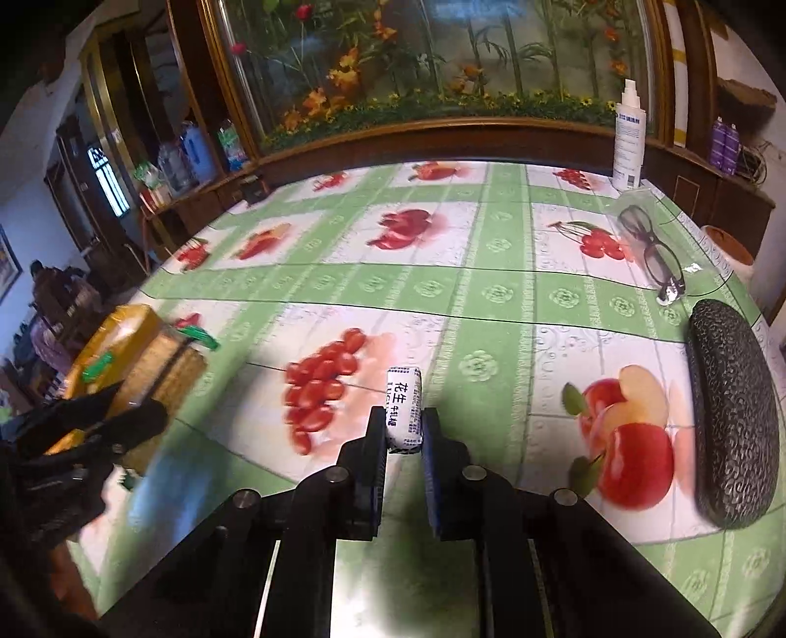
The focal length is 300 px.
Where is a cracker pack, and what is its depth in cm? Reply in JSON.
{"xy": [167, 363], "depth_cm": 13.5}
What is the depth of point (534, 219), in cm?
27.8
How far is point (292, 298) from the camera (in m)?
0.260
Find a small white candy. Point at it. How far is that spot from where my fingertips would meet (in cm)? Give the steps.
Where the fingertips would meet: at (403, 421), depth ~ 12.9 cm
Small white candy: at (406, 408), depth ~ 10.8 cm
Ahead = object depth - fingertip depth = 10.8 - 12.9 = -2.1 cm
Right of the fingertips ~ 0.1 cm
Down from the fingertips ~ -1.1 cm
Distance = sqrt(ahead**2 + right**2 + down**2) = sqrt((-2.1)**2 + 0.1**2 + (-1.1)**2) = 2.4 cm
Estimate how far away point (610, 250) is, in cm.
22.8
